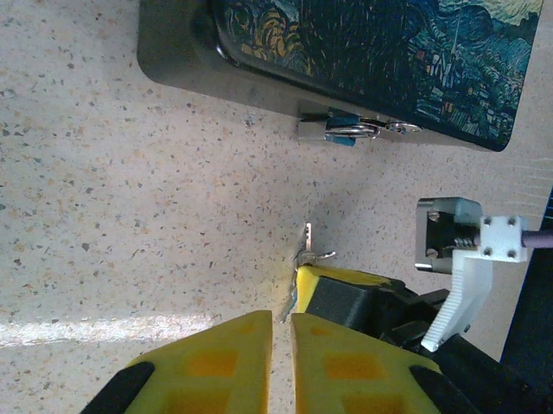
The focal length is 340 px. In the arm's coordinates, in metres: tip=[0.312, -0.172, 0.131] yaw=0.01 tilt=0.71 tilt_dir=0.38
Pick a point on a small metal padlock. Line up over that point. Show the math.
Small metal padlock: at (346, 132)
Going straight down, the gripper lands at: (146, 229)
Offset right in the image ≈ 0.108 m
Offset up in the image ≈ 0.051 m
Image right, in the arm's axes = (cos(yaw), sin(yaw)) = (cos(0.01), sin(0.01)) = (1.000, 0.010)
Image up, in the arm's axes = (-sin(yaw), cos(yaw)) = (-0.010, 1.000)
Move = offset right * image right + offset up * image up = 0.108 * (1.000, 0.010) + 0.051 * (-0.010, 1.000) = (0.107, 0.052) m
Goal = tip + move = (0.312, -0.172) + (0.107, 0.052) = (0.419, -0.120) m
Length of the move = sqrt(0.107^2 + 0.052^2) = 0.119 m
Already lined up (within 0.02 m)? 0.119 >= 0.02, so no
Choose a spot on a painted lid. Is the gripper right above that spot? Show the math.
Painted lid: at (380, 52)
Going straight down, the gripper lands at: (146, 229)
Offset right in the image ≈ 0.080 m
Offset up in the image ≈ 0.086 m
Image right, in the arm's axes = (cos(yaw), sin(yaw)) = (cos(0.01), sin(0.01)) = (1.000, 0.010)
Image up, in the arm's axes = (-sin(yaw), cos(yaw)) = (-0.010, 1.000)
Move = offset right * image right + offset up * image up = 0.080 * (1.000, 0.010) + 0.086 * (-0.010, 1.000) = (0.079, 0.087) m
Goal = tip + move = (0.312, -0.172) + (0.079, 0.087) = (0.391, -0.085) m
Length of the move = sqrt(0.079^2 + 0.087^2) = 0.118 m
Lined up (within 0.02 m)? 0.118 >= 0.02, so no
